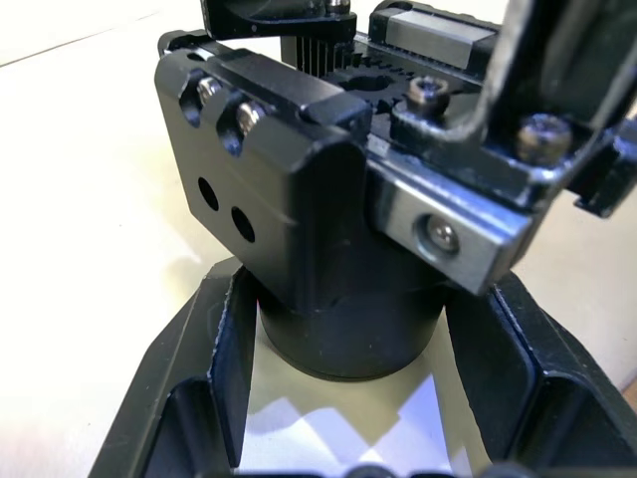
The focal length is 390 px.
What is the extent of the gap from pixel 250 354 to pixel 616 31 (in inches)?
2.91

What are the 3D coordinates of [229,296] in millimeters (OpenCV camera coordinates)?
(-16, 11, 71)

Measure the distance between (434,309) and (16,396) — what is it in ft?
0.306

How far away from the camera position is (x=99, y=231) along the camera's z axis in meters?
0.122

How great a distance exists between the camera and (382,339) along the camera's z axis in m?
0.078

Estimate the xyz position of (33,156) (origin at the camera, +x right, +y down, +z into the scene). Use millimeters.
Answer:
(-110, -30, 149)

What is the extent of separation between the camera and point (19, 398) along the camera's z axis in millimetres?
85

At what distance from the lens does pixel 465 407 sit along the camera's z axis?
9.0cm

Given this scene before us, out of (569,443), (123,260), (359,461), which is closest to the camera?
(569,443)

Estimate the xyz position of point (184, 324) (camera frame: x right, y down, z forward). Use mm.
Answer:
(-23, 15, 67)

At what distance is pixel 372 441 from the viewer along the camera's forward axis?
85 mm

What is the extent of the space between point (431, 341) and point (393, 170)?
63 mm

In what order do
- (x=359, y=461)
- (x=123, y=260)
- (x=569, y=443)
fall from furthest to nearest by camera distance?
(x=123, y=260) > (x=359, y=461) > (x=569, y=443)

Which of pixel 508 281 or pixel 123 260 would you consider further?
pixel 123 260

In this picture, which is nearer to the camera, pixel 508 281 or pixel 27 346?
pixel 508 281

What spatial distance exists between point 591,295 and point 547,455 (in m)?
0.067

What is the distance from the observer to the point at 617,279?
0.376ft

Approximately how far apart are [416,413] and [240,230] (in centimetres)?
6.0

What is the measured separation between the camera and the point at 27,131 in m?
0.161

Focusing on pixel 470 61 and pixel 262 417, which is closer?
pixel 470 61

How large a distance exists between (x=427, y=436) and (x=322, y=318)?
0.039 metres

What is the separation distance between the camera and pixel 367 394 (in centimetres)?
9.1

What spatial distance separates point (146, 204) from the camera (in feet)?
0.431
